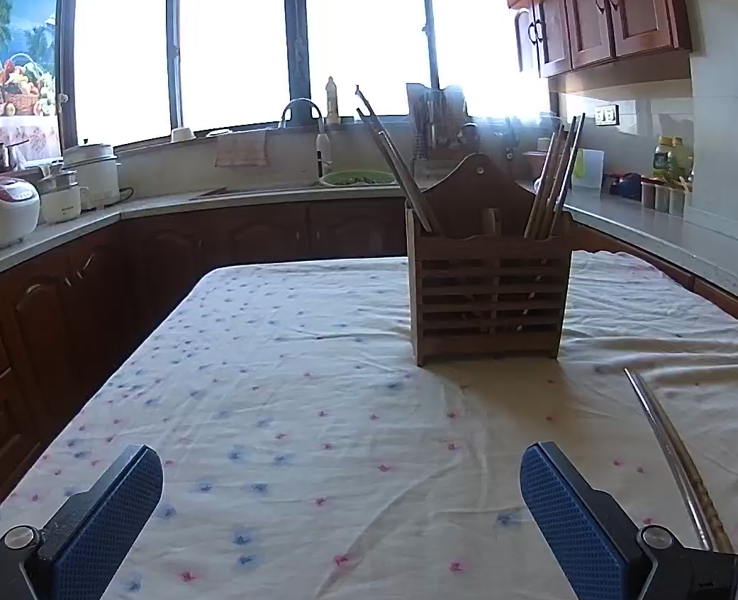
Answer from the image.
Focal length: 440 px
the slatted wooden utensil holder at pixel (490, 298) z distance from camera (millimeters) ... 378
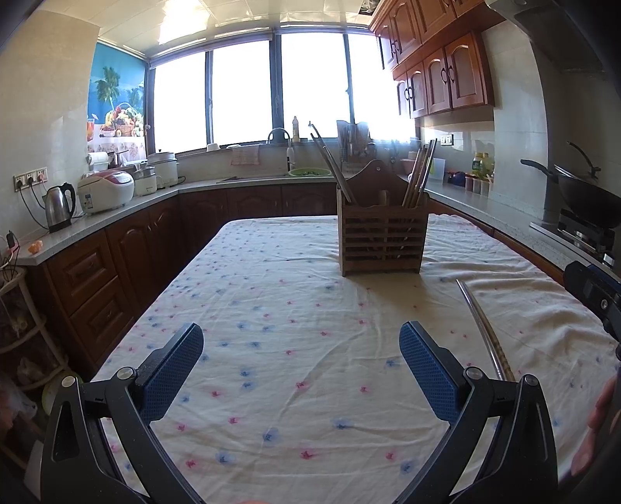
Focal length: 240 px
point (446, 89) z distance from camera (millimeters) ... 921
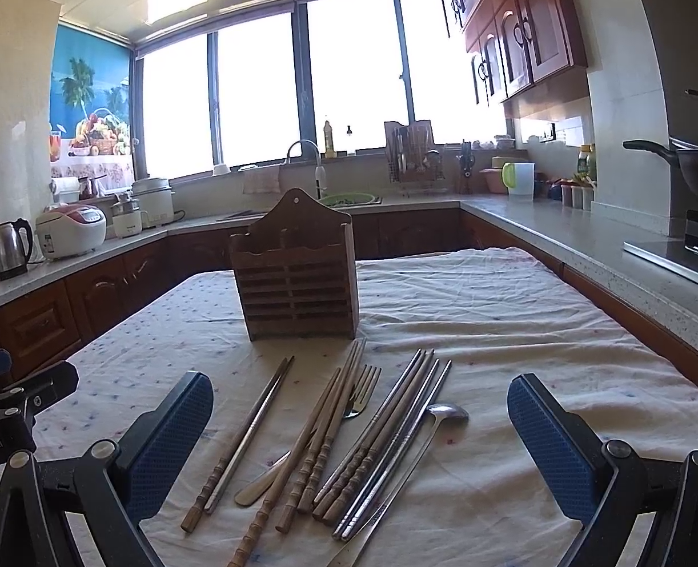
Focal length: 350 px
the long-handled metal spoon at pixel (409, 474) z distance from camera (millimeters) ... 212
